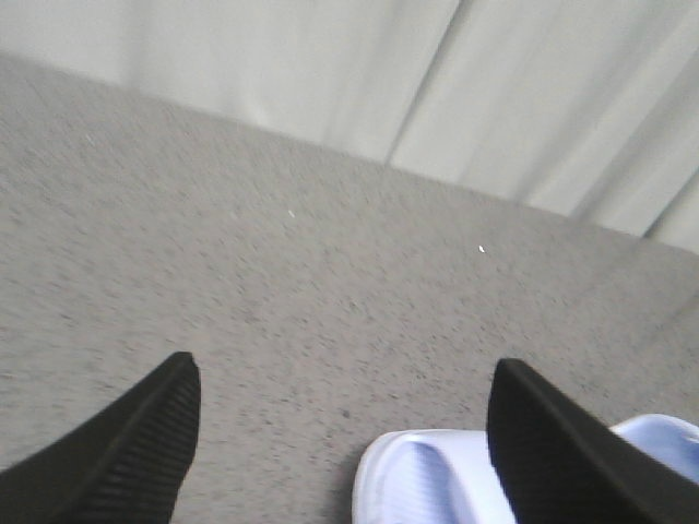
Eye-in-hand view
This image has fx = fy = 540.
The gripper's remaining advance to be level with the blue slippers located at column 421, row 480 is 9.6 cm.
The lateral and vertical move bringing the gripper in line with the blue slippers located at column 421, row 480 is 3.4 cm to the right and 11.8 cm down.
